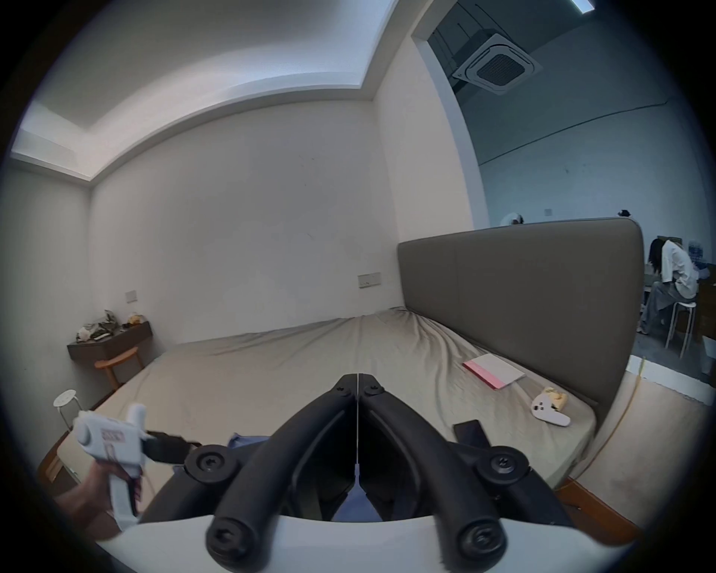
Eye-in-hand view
The bed at pixel (x=270, y=371) appears at a camera distance of 90 centimeters.
The range from the camera to the pink-edged booklet at pixel (x=495, y=371) is 62 centimeters.
Measured from the camera, the closer of the spot at pixel (x=302, y=261) and the black phone at pixel (x=471, y=428) is the black phone at pixel (x=471, y=428).
As the crow flies, the bed at pixel (x=270, y=371) to the pink-edged booklet at pixel (x=495, y=371) is 95 centimeters.
In the comparison between the spot at pixel (x=308, y=275) and the grey padded headboard at pixel (x=519, y=294), the closer to the camera is the grey padded headboard at pixel (x=519, y=294).
